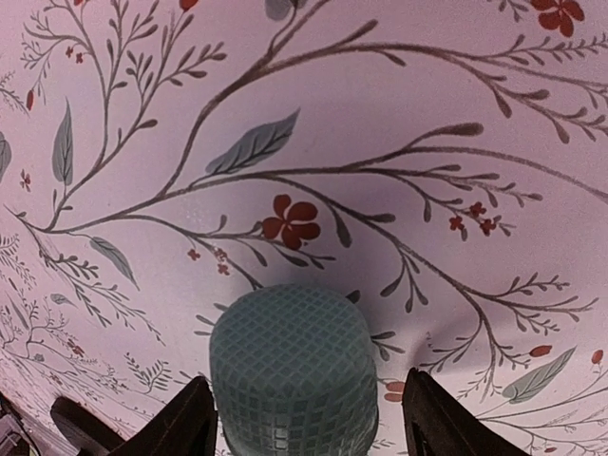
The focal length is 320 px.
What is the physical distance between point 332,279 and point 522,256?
0.055 m

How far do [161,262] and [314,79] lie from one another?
3.00 inches

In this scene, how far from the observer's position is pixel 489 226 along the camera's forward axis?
0.244 ft

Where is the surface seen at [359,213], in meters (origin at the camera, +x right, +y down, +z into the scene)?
(0.014, -0.003, 0.081)

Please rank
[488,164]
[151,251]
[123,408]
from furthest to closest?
[123,408] → [151,251] → [488,164]

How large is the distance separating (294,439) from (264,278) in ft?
0.153

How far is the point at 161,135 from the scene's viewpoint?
0.277ft

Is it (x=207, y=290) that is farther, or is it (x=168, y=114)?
(x=207, y=290)

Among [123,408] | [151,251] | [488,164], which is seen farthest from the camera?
[123,408]

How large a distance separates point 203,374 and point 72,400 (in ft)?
0.609

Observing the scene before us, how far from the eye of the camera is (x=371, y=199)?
7.9 cm

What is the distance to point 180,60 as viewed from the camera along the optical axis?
7.5 centimetres

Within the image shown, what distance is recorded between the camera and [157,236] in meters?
0.099

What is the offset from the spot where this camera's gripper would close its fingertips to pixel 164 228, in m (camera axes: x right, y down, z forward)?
(-0.046, -0.052, 0.003)

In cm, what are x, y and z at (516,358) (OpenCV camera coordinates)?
(7.2, 4.5, 8.8)

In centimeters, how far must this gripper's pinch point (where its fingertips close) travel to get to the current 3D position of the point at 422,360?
3.8

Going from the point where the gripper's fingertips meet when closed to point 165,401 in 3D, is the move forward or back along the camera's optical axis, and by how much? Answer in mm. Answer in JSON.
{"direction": "forward", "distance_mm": 49}

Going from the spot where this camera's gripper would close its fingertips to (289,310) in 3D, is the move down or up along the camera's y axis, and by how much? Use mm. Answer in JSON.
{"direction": "up", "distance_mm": 31}

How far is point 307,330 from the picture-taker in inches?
3.01

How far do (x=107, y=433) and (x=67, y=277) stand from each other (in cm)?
16.4

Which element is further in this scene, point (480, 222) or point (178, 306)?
point (178, 306)

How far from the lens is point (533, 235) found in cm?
7.2

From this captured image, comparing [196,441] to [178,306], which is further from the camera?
[178,306]

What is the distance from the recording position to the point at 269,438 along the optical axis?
68mm

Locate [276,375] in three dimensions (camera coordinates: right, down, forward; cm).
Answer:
(-0.6, 3.4, 6.8)

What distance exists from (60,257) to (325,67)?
137 mm

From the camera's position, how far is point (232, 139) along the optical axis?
8.1 centimetres
